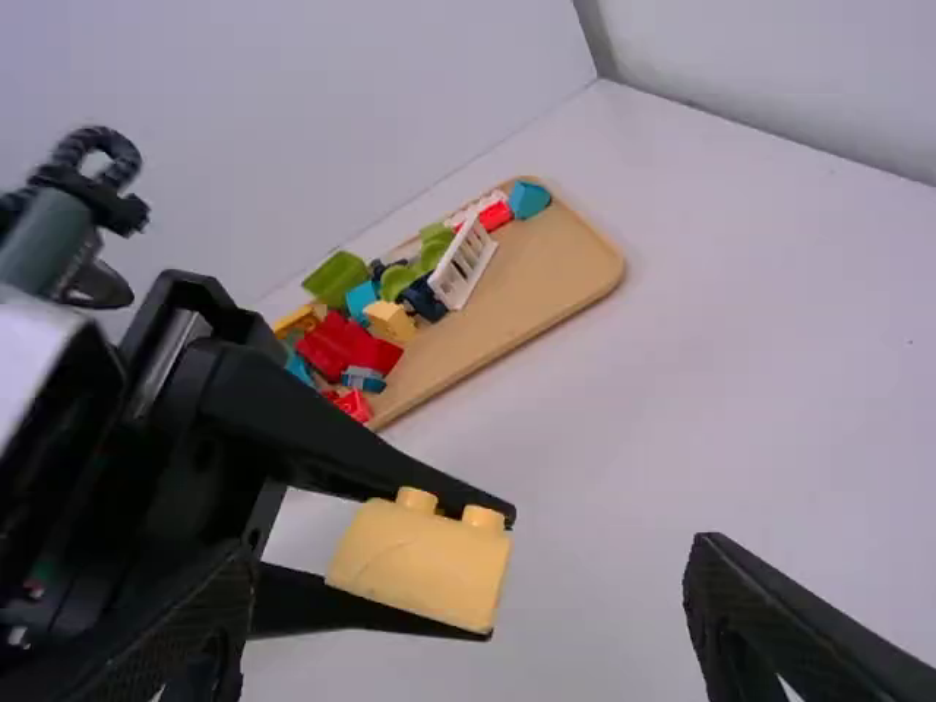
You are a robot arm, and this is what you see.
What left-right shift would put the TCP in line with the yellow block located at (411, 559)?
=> Roughly 1.3 cm left for the yellow block located at (411, 559).
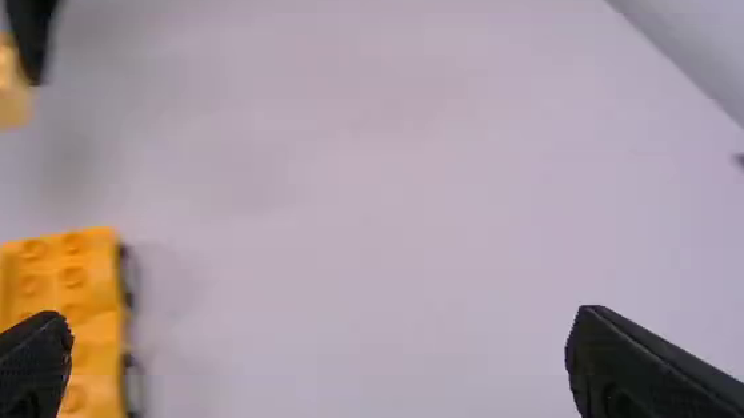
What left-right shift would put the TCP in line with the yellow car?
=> Roughly 9.9 cm left for the yellow car.
